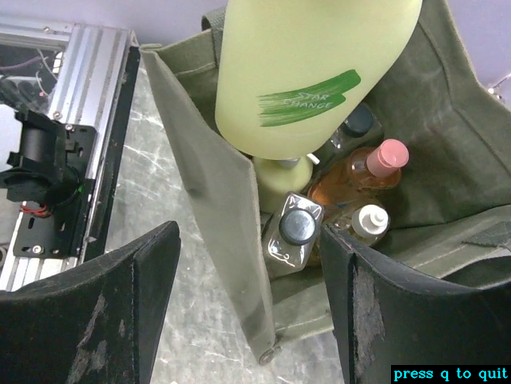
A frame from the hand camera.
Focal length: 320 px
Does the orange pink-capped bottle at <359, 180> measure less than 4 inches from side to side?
yes

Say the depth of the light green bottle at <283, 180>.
14.7 inches

